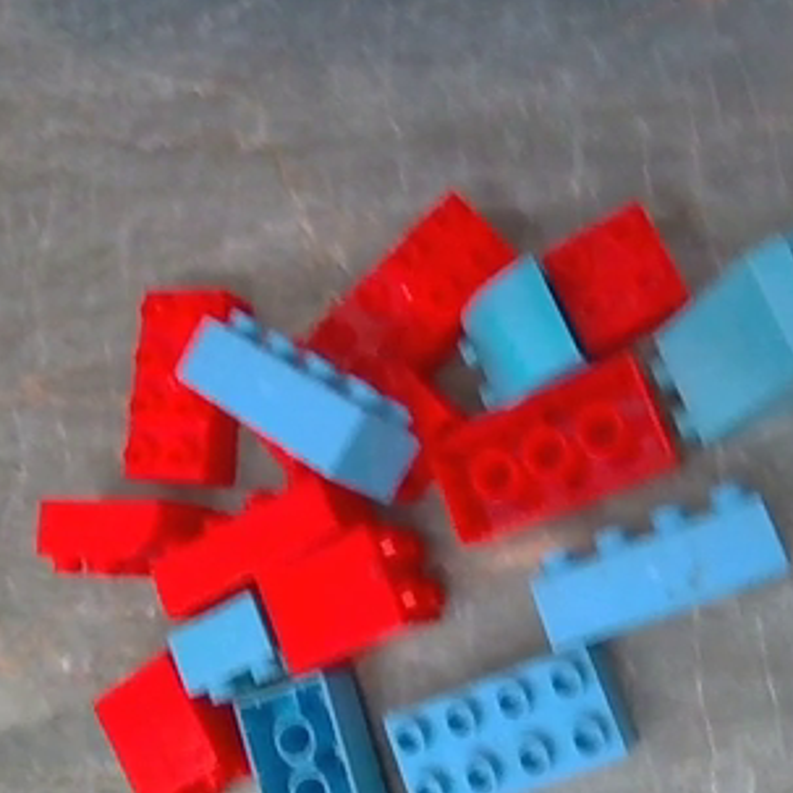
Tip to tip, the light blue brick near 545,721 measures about 2.6 inches.
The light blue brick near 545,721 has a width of 1.3 inches.
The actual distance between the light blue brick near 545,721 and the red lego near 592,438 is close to 3.1 inches.
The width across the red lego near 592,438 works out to 1.3 inches.
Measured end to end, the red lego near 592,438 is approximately 2.5 inches.
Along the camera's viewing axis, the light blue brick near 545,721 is 10.9 inches out.
